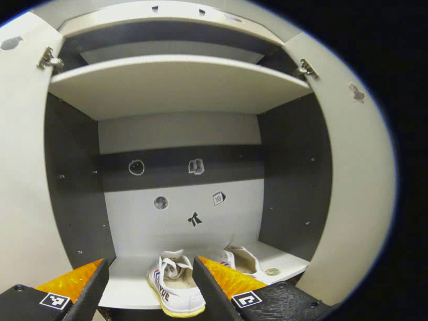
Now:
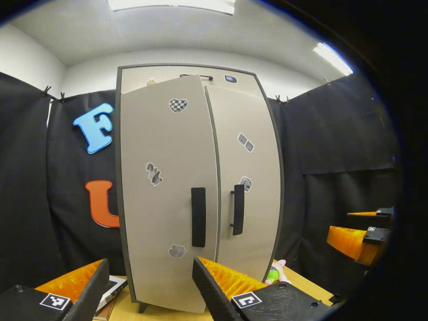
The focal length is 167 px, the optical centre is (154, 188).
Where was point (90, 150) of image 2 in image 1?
hidden
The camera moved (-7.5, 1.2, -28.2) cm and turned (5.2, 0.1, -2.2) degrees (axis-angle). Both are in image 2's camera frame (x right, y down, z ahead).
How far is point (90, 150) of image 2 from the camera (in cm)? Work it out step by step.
Same point in image 1: hidden, so can't triangulate
Depth ≈ 97.6 cm
